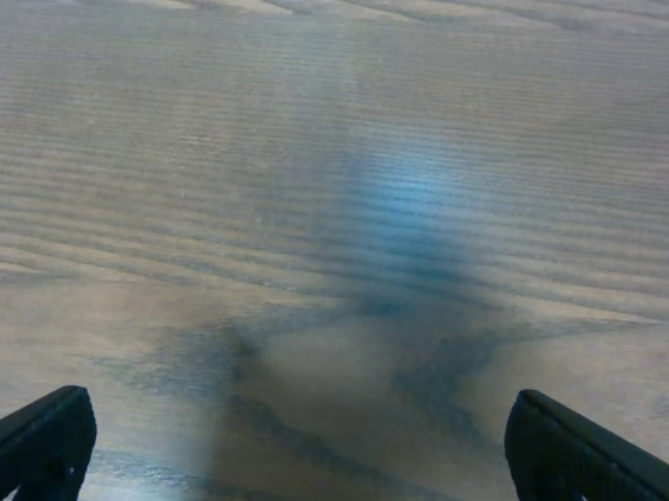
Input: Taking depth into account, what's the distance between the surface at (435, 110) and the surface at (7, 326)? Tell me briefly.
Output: ~225 mm
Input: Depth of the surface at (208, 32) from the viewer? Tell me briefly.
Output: About 258 mm from the camera.
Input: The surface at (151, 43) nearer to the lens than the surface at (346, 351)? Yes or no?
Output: no
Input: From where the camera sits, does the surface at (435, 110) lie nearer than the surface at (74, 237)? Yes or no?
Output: no
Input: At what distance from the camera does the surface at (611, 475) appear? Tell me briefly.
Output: Somewhere near 68 mm.
